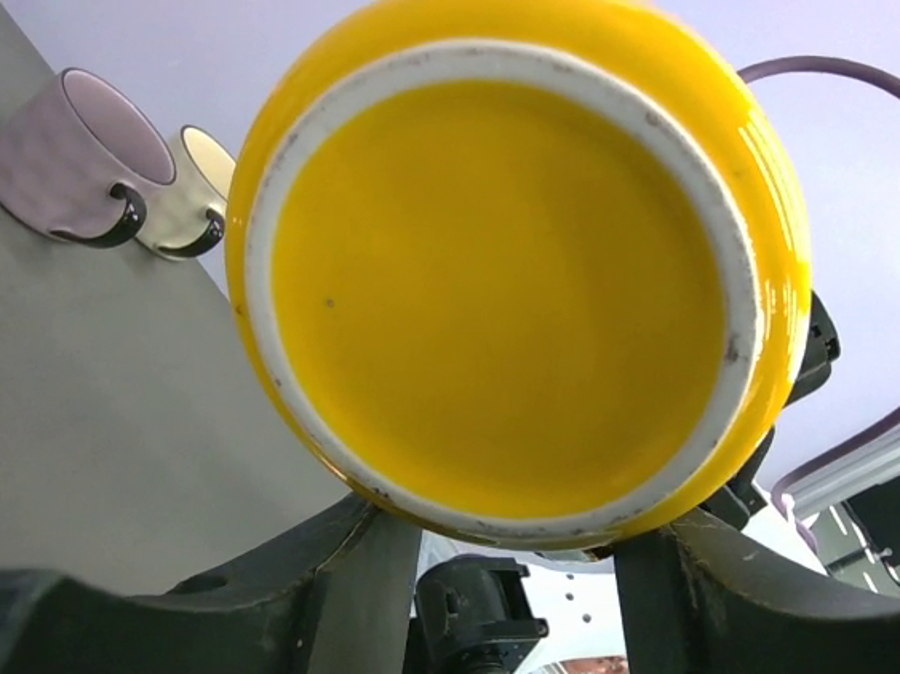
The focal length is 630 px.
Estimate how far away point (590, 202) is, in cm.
8.2
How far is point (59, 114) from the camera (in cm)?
38.9
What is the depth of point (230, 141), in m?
0.630
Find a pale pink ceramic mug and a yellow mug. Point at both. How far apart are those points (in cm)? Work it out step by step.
Pale pink ceramic mug: at (79, 160), depth: about 39.9 cm
Yellow mug: at (520, 238), depth: about 8.6 cm
Gap in the image plane: about 30.6 cm
Depth gap = 39.9 - 8.6 = 31.3 cm
Total distance = sqrt(gap in the image plane^2 + depth gap^2) = sqrt(30.6^2 + 31.3^2) = 43.8 cm
